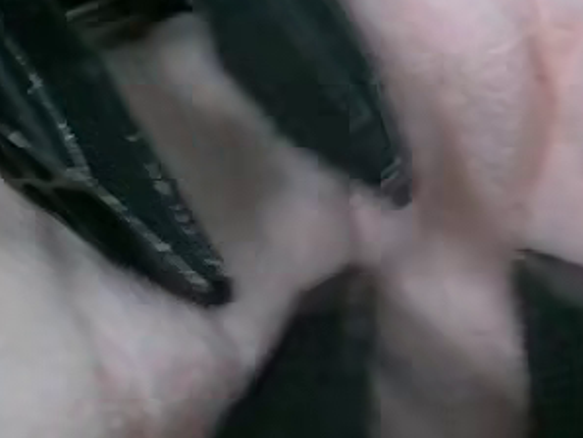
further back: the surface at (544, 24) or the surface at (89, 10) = surface at (89, 10)
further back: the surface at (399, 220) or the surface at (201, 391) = surface at (399, 220)
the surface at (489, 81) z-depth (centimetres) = 10.9
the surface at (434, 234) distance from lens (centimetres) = 10.3
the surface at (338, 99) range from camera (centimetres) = 9.8
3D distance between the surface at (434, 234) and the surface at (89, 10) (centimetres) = 6.9
